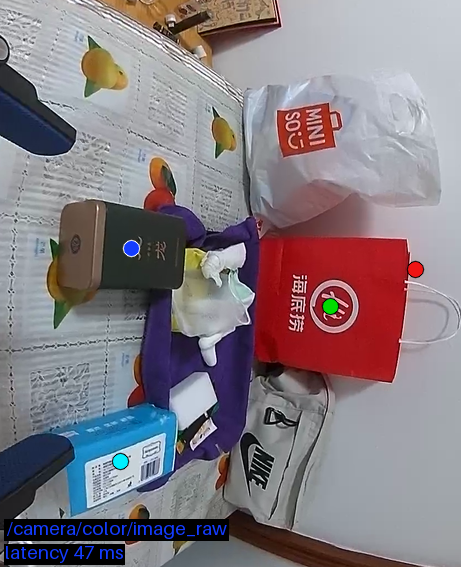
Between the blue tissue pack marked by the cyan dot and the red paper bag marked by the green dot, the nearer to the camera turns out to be the blue tissue pack.
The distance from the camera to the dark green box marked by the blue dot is 11.9 in.
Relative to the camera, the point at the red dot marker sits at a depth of 22.8 in.
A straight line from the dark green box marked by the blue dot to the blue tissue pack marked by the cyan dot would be 8.7 in long.
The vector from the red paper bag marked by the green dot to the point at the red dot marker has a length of 7.9 in.
